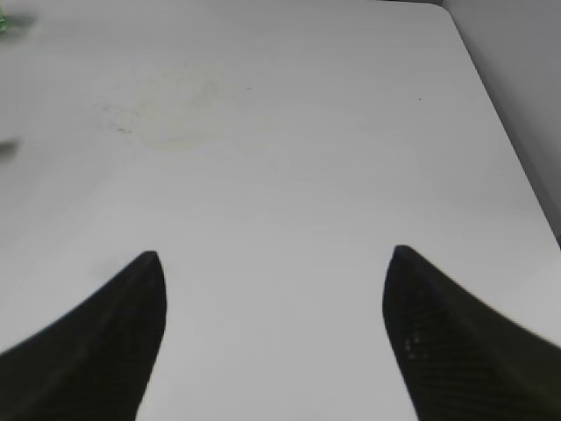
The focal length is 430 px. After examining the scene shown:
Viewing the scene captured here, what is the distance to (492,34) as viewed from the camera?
0.54 m

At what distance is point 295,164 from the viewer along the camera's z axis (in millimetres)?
414

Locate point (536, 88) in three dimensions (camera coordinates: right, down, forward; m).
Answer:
(0.271, -0.113, 0.462)

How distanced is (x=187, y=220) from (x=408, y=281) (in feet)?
0.94

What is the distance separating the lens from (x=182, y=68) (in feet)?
1.62

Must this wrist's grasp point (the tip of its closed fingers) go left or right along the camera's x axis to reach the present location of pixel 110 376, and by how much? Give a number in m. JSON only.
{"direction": "left", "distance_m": 0.032}

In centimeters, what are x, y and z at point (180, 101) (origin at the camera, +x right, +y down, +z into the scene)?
(-10.9, -9.9, 46.0)

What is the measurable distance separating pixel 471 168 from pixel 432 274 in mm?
357

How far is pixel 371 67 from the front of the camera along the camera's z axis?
0.52m

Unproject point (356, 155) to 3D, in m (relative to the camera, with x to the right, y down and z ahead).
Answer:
(0.073, -0.038, 0.425)

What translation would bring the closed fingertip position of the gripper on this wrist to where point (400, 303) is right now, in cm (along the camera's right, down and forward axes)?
(3.1, 0.2, -1.2)

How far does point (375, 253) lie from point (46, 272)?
10.23 inches

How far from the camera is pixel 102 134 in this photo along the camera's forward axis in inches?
16.66

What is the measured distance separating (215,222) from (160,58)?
0.793 feet

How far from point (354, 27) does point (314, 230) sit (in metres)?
0.33

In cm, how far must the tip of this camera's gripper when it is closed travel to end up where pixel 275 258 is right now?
23.1

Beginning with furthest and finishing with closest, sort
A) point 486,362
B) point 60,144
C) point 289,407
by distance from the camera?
point 60,144 → point 289,407 → point 486,362

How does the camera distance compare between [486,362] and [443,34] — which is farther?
[443,34]

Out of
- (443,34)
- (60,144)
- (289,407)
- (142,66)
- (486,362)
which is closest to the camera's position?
(486,362)

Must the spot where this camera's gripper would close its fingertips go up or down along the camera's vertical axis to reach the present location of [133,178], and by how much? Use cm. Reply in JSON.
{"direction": "up", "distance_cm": 4.0}

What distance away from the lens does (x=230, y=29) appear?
549 millimetres

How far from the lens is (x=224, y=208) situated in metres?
0.38

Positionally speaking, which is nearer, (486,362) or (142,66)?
(486,362)

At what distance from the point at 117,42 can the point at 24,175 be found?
21.3 centimetres

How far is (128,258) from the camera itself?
1.125 feet

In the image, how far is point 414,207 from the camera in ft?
1.28

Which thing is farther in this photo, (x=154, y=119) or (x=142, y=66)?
(x=142, y=66)
